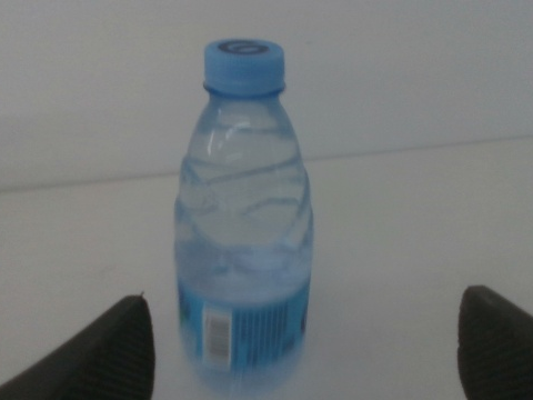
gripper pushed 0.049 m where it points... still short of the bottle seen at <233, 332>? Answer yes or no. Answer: yes
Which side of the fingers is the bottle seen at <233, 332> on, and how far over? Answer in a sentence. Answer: The lateral offset of the bottle seen at <233, 332> from the gripper fingertips is 2.9 cm left.
